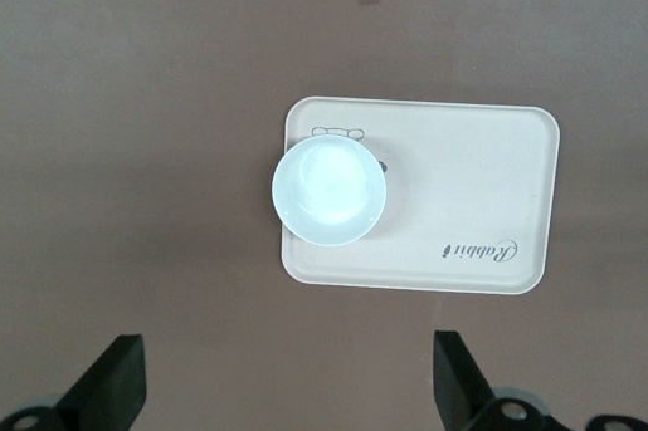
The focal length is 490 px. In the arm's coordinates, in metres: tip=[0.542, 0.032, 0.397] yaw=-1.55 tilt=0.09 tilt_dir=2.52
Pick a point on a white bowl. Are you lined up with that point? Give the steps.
White bowl: pixel (327, 190)
Where the gripper would land: (332, 157)
Offset right in the picture ≈ -0.006 m
Offset up in the picture ≈ -0.037 m
Picture right, in the arm's axes = (cos(yaw), sin(yaw)) = (cos(-1.55), sin(-1.55)) = (0.021, -1.000)
Picture up, in the arm's axes = (-sin(yaw), cos(yaw)) = (1.000, 0.021)
Move = offset right × picture right + offset up × picture up = -0.006 × (0.021, -1.000) + (-0.037) × (1.000, 0.021) = (-0.037, 0.005) m
Goal = tip + move = (0.542, 0.032) + (-0.037, 0.005) = (0.505, 0.037) m
Length of the move = √((-0.037)² + 0.005²) = 0.037 m
Lined up (within 0.02 m)? 0.037 ≥ 0.02, so no
